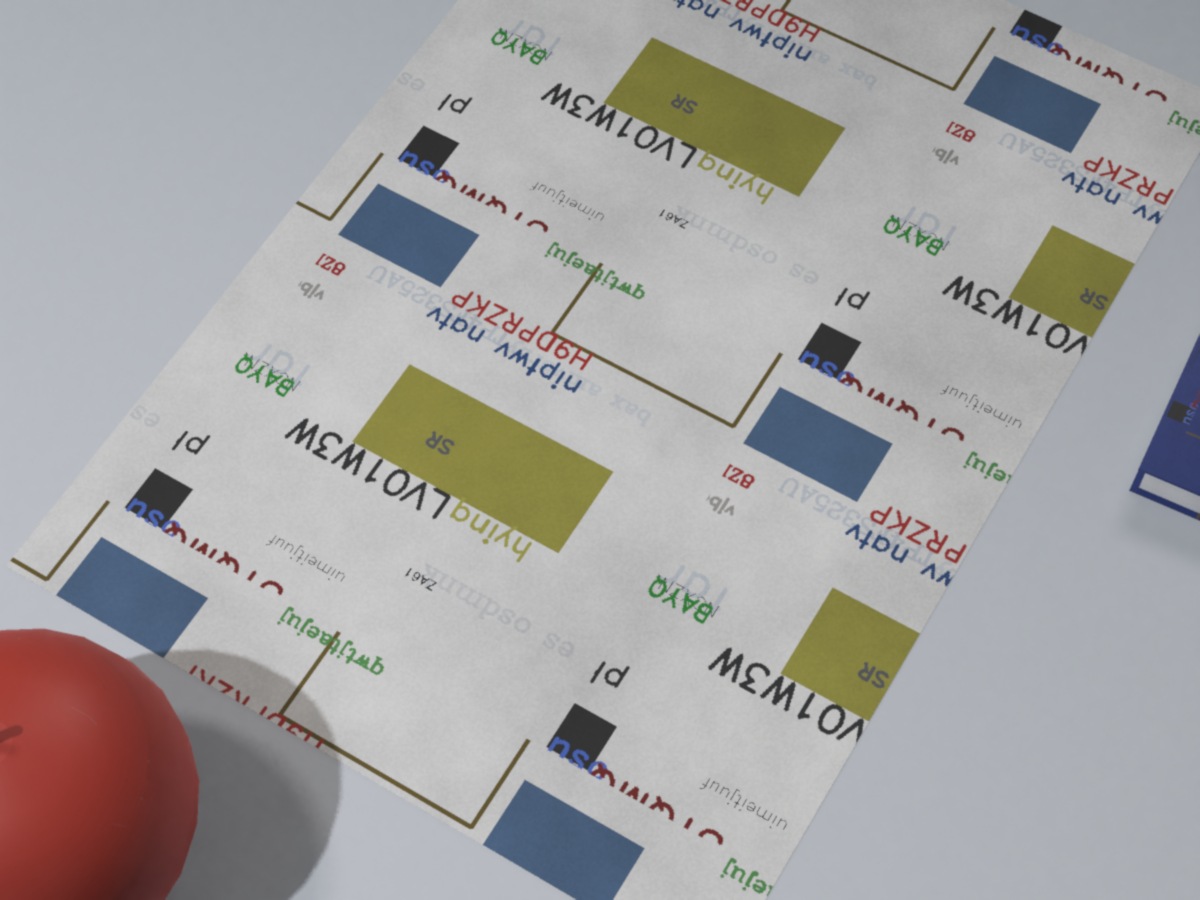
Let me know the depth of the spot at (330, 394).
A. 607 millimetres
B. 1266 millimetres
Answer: A
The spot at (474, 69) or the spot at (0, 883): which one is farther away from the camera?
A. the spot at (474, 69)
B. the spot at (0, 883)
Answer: A
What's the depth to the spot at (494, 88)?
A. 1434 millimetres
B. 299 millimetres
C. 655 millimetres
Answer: C
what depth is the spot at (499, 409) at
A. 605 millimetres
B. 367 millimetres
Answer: A
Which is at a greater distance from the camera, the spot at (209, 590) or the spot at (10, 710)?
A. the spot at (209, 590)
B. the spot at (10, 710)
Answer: A
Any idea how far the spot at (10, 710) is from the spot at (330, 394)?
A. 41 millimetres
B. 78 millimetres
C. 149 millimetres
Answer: C
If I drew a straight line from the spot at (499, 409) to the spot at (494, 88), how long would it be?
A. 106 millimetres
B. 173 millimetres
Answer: A
